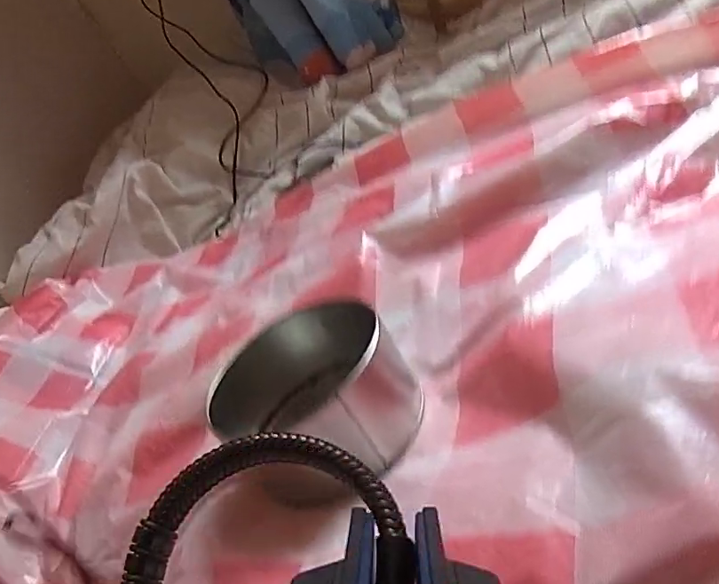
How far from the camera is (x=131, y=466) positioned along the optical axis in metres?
0.332

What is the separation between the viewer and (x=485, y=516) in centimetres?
17.6

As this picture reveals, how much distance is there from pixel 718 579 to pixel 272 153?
0.760m

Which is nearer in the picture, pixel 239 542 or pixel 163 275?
pixel 239 542

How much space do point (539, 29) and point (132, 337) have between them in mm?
578

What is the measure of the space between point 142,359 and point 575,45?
0.533m

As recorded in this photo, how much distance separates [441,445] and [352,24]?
75.0 centimetres

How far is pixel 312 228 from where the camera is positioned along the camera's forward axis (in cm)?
48.9

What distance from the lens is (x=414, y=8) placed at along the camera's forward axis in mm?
828

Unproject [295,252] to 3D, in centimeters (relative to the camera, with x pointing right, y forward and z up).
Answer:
(-5.5, 46.4, 3.4)

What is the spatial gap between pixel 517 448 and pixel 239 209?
62.9cm

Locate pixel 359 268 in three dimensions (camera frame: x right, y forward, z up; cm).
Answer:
(0.0, 36.1, 1.6)

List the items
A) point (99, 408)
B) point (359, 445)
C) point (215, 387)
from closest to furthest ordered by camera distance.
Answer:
point (359, 445)
point (215, 387)
point (99, 408)

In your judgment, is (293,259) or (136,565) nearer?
(136,565)

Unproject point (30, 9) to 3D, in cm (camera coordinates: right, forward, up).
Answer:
(-72.3, 93.4, 66.5)

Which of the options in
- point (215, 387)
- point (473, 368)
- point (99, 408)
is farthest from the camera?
point (99, 408)

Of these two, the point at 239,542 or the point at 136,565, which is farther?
the point at 239,542

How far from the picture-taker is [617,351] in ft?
0.640

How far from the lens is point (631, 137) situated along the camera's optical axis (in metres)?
0.324

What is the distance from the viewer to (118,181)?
2.351 ft

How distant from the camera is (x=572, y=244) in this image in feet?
0.924

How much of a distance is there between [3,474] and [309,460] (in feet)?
1.302

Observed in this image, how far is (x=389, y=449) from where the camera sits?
239 millimetres
